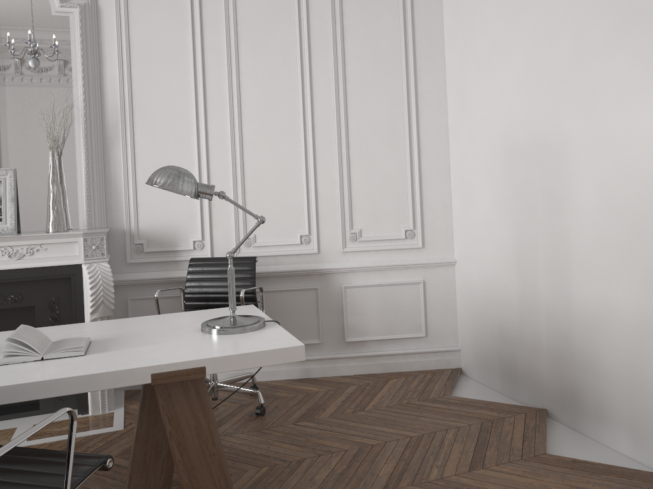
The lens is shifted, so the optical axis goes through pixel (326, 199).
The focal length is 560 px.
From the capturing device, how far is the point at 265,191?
13.2ft

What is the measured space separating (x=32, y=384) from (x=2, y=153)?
2455 millimetres

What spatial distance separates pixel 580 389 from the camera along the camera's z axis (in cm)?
300

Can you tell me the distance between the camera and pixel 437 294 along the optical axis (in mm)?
4109

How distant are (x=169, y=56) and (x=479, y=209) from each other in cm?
241

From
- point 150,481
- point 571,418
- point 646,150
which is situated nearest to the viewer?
point 150,481

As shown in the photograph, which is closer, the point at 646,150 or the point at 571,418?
the point at 646,150

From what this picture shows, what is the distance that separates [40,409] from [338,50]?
3088mm

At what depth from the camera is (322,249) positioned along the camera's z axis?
4054mm

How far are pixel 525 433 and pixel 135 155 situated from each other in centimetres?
302

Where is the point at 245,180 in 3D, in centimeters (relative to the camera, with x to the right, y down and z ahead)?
(-58, -13, 402)

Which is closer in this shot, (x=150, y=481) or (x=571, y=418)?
(x=150, y=481)

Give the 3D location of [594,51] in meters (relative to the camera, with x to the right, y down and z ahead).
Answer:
(1.34, -0.73, 2.81)

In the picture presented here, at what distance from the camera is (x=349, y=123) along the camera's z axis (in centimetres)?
407

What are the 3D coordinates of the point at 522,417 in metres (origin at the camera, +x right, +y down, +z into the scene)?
(1.10, 1.23, 3.16)

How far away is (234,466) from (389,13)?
311 cm

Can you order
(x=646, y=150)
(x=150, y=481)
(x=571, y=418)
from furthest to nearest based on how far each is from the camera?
(x=571, y=418), (x=646, y=150), (x=150, y=481)

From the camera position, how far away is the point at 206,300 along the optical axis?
367 centimetres

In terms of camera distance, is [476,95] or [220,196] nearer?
[220,196]

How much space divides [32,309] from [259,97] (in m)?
2.09

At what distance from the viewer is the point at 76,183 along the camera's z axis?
385cm

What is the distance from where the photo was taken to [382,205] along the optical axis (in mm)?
4082

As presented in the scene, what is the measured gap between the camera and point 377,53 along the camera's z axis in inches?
161
